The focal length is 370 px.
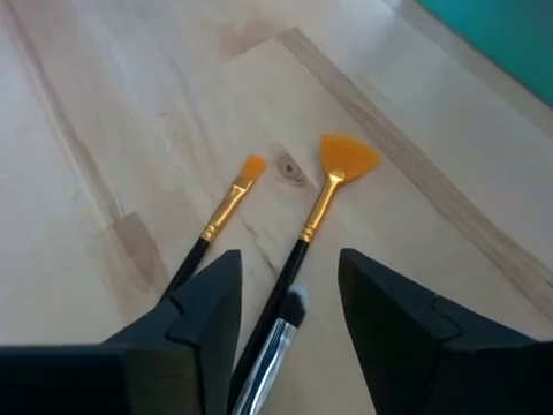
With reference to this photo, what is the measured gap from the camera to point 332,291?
13.2 cm

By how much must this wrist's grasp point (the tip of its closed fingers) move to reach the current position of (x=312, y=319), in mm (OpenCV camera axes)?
(6, 21, 18)

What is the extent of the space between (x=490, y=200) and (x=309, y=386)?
0.308 feet

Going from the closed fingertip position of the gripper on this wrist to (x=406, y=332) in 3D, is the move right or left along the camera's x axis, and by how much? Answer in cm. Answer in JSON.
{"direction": "right", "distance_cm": 1.8}

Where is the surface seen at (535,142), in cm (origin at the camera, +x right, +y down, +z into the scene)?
(10.2, -2.6, 15.0)

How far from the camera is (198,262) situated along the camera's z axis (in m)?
0.138

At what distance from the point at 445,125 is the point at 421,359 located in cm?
11.7

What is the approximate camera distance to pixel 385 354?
8.0cm

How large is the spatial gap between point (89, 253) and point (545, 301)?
16.3cm

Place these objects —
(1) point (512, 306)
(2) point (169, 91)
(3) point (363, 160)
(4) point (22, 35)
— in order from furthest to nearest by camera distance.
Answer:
1. (4) point (22, 35)
2. (2) point (169, 91)
3. (3) point (363, 160)
4. (1) point (512, 306)

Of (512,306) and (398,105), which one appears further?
(398,105)

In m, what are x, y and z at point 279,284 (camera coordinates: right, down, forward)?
(0.001, 0.027, 0.133)

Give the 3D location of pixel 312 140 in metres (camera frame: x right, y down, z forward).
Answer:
(0.015, -0.028, 0.158)

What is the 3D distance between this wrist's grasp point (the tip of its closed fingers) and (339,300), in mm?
29

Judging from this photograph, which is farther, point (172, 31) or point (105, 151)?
point (172, 31)

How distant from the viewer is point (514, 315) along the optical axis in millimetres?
124

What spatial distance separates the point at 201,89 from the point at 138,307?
0.331 feet

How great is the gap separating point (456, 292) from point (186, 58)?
157 mm

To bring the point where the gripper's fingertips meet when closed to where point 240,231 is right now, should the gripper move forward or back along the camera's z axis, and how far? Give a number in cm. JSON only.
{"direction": "forward", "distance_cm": 3.3}

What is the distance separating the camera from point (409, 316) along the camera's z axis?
0.229 feet

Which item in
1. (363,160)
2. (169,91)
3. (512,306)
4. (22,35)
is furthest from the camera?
(22,35)

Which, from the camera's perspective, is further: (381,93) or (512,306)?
(381,93)

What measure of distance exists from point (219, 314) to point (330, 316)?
66mm

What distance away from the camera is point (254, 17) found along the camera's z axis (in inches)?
7.53

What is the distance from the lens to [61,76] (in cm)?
18.5

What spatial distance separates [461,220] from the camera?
5.47 inches

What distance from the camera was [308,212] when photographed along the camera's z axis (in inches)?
5.68
